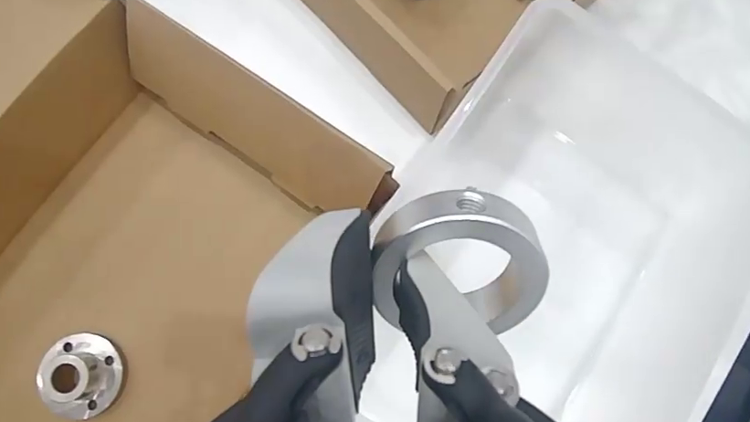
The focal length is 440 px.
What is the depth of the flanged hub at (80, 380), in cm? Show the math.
Real size ≈ 5.8 cm
Opposite edges: (80, 333), (80, 420)
Apparent size = 420 - 333 = 87 px
Distance = focal length * real size / apparent size = 440 * 5.8 / 87 = 29.3 cm
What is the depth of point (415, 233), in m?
0.12
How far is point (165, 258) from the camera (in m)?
0.32
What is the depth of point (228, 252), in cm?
32.2
